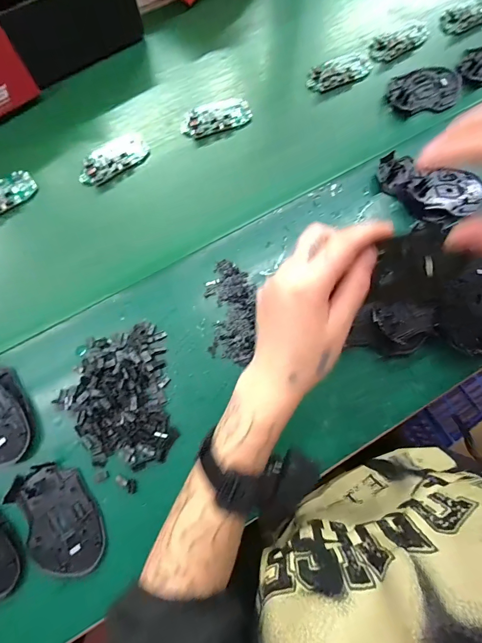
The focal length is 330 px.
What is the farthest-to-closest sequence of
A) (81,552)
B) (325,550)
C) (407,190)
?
(407,190)
(81,552)
(325,550)

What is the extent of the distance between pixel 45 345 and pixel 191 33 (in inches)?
22.04

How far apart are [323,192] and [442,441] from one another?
2.006 feet

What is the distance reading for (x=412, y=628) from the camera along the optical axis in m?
0.17

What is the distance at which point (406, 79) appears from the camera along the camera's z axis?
0.49 metres

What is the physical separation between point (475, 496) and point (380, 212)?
332 millimetres

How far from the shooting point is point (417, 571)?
0.20 metres

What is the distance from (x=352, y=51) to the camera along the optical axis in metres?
0.50

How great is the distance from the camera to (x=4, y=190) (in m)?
0.44

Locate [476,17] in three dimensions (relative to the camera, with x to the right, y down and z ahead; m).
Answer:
(0.361, -0.466, 0.507)

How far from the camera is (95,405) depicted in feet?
1.17

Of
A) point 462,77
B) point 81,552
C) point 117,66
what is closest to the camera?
point 81,552

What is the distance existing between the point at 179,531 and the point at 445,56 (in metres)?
0.76

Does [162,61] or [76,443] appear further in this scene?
[162,61]

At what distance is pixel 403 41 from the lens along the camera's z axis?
0.50 meters

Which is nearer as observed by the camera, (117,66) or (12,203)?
(12,203)

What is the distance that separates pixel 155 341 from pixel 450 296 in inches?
13.51

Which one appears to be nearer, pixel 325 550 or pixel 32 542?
pixel 325 550

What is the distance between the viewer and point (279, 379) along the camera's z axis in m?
0.24

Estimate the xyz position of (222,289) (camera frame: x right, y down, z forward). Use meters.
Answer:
(-0.022, -0.039, 0.404)

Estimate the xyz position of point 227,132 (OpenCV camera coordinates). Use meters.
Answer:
(-0.019, -0.269, 0.471)

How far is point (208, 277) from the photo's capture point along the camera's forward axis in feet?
1.34

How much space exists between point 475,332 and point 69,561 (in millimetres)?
498
